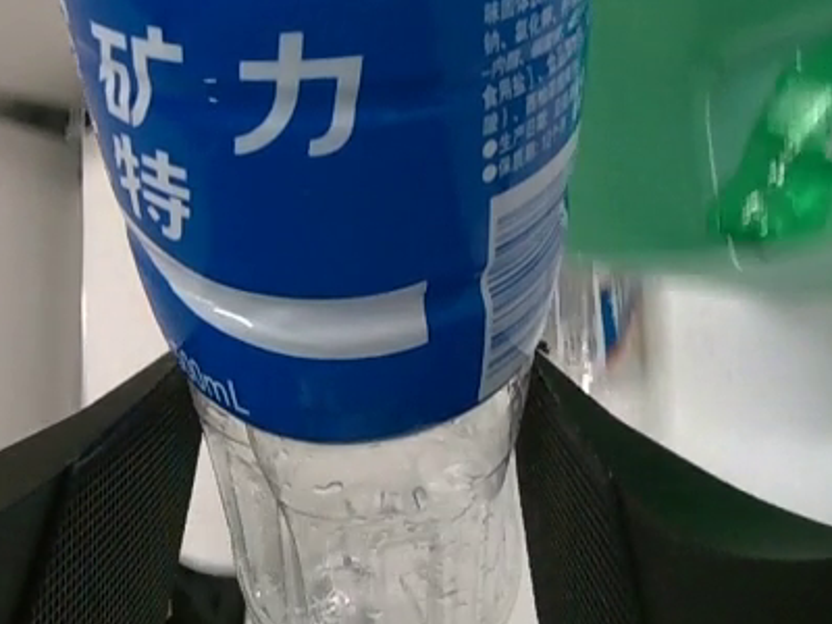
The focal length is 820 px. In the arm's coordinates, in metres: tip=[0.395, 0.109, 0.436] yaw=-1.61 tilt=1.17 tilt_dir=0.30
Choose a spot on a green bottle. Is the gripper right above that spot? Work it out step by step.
Green bottle: pixel (816, 148)
Where the gripper would land: (826, 395)
Offset right in the image: about 0.014 m
Offset up in the image: about 0.138 m
Image right, in the arm's axes = (cos(yaw), sin(yaw)) = (cos(-1.61), sin(-1.61)) = (-0.039, -0.999)
Image up, in the arm's axes = (-sin(yaw), cos(yaw)) = (0.999, -0.039)
Move = offset right * image right + offset up * image up = 0.014 * (-0.039, -0.999) + 0.138 * (0.999, -0.039) = (0.137, -0.019) m
Goal = tip + move = (0.395, 0.109) + (0.137, -0.019) = (0.532, 0.090) m
Distance to move = sqrt(0.137^2 + (-0.019)^2) = 0.138 m
Lined up (within 0.02 m)? 0.138 >= 0.02, so no
